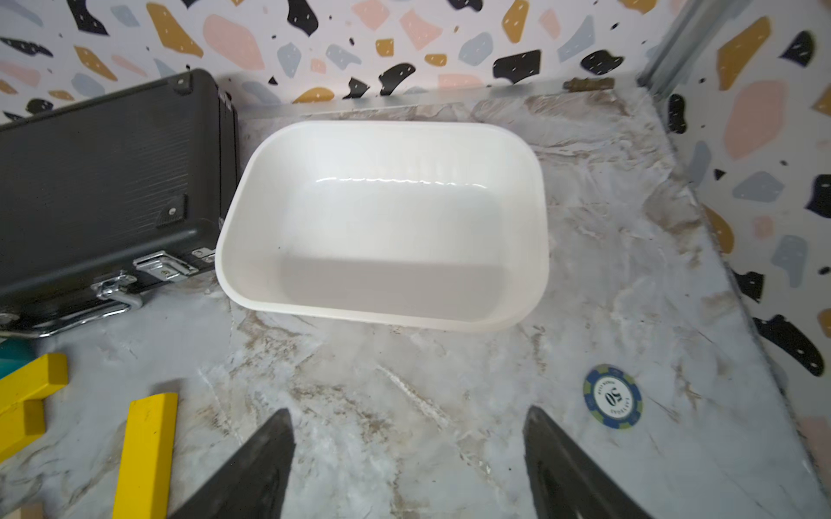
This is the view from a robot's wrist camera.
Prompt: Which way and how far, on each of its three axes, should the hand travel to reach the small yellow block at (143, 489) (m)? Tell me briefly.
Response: You'd move 0.192 meters to the left, 0.143 meters down and 0.053 meters forward.

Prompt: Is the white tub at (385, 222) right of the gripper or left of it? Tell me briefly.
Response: Left, I think.

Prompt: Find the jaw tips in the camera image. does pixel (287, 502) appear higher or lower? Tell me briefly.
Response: Pixel (287, 502) is lower in the camera image.

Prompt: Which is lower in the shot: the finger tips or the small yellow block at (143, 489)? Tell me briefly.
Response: The small yellow block at (143, 489) is lower in the shot.

